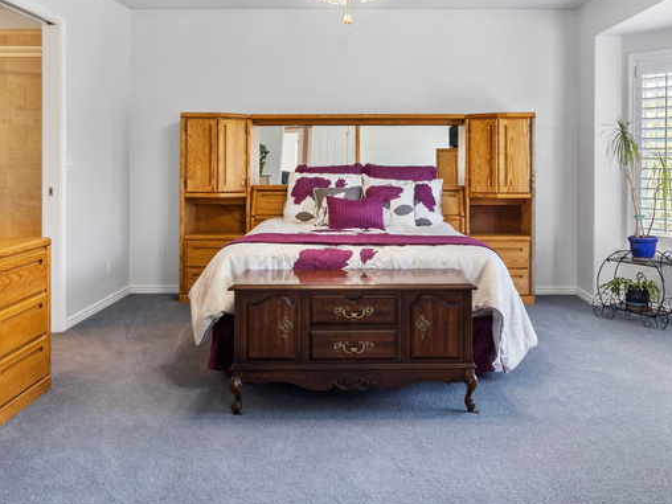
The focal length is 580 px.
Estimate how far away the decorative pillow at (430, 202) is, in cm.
468.4
